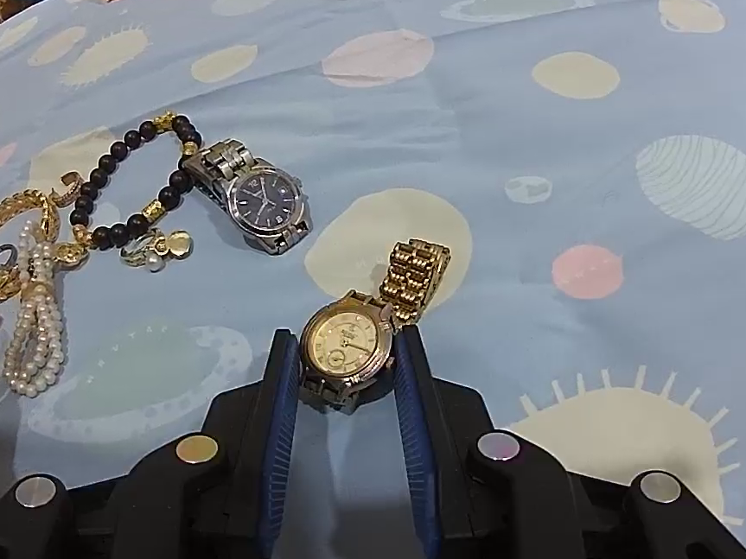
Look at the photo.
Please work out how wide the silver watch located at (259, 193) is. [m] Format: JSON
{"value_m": 0.022}
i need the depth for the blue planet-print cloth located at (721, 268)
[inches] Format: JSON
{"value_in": 4.8}
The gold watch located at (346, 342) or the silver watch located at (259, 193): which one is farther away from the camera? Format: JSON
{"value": "silver watch"}
